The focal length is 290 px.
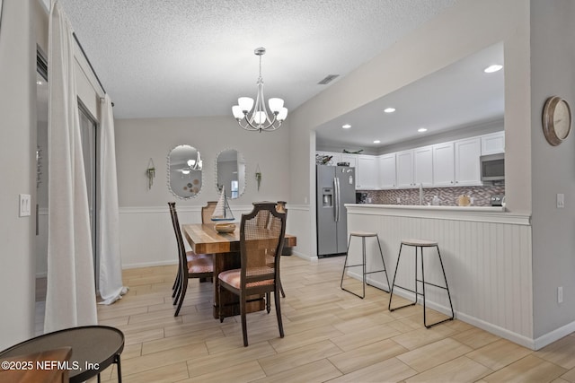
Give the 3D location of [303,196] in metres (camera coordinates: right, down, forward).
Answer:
(0.29, 0.10, 5.45)

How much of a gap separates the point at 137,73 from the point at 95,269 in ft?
8.00

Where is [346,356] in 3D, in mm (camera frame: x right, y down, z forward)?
(419, 1178, 2094)

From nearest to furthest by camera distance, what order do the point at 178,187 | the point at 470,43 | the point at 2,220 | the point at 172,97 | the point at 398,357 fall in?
the point at 2,220 → the point at 398,357 → the point at 470,43 → the point at 172,97 → the point at 178,187

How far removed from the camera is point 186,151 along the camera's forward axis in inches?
207

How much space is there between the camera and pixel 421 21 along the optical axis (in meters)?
2.88

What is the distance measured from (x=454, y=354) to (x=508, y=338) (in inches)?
22.3

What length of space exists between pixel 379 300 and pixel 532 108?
224 cm

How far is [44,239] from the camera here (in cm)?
199

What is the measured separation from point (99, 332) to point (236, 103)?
13.6 ft

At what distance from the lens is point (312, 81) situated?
4.21 metres

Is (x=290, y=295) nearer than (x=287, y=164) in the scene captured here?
Yes

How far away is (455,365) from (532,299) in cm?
79

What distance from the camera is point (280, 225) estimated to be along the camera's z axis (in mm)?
2389

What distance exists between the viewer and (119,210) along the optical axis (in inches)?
192

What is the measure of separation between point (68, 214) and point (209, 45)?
2081mm

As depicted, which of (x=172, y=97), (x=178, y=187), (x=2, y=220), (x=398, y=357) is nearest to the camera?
(x=2, y=220)

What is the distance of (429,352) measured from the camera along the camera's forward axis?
212cm

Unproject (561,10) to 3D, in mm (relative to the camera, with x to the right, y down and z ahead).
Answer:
(2223, -1470, 2381)

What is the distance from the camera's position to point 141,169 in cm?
503

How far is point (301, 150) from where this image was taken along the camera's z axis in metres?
5.47

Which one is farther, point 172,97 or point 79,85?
point 172,97

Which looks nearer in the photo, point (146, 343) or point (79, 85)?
point (146, 343)
